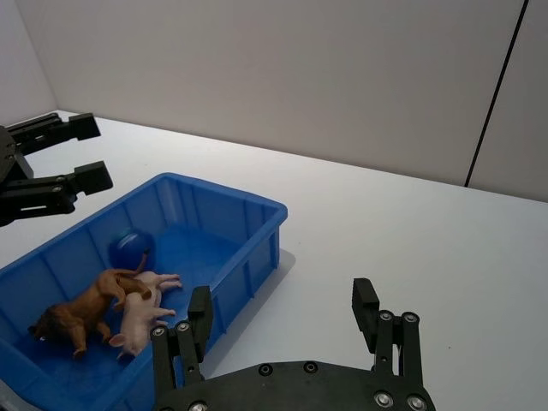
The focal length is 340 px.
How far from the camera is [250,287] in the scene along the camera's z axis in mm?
322

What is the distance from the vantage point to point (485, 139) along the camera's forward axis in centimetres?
44.9

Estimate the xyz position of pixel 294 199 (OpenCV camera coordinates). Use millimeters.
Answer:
(30, -8, 478)

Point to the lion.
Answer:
[81, 312]

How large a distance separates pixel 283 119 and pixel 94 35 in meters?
0.43

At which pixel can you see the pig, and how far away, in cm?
(141, 312), 28.9 cm

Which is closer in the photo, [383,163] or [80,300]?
[80,300]

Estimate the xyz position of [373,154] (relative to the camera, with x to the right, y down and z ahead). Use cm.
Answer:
(16.1, -8.2, 53.6)

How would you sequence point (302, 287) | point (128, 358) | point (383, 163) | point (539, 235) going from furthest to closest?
point (383, 163) > point (539, 235) > point (302, 287) > point (128, 358)

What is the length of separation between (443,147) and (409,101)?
0.272ft

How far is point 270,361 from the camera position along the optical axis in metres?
0.28

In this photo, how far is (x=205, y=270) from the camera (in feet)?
1.21

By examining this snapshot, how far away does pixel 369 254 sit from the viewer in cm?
38.0

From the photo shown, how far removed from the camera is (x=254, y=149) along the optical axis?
1.999ft

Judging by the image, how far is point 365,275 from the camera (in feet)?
1.16

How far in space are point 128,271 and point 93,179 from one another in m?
0.14

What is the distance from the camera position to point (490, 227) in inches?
16.11

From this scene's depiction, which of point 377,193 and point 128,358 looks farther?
point 377,193

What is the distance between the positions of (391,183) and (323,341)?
0.942 ft
